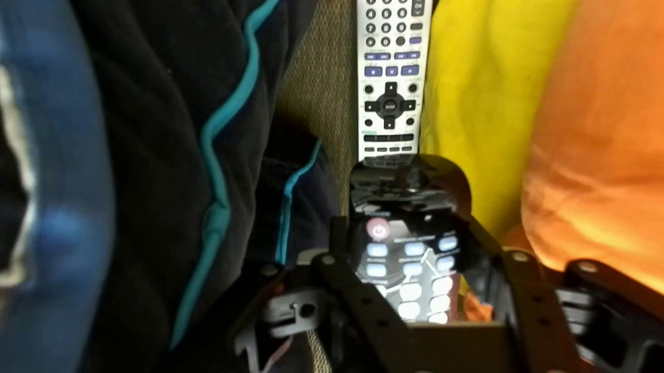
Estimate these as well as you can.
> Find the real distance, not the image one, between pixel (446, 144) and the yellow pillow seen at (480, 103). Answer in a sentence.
My estimate is 37 mm.
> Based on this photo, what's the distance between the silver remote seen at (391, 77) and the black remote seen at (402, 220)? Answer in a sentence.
That's roughly 163 mm.
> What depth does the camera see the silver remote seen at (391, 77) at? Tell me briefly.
Approximately 277 mm.
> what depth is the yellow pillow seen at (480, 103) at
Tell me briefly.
Depth: 241 mm.
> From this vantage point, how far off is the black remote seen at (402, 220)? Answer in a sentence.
The black remote seen at (402, 220) sits about 144 mm away.
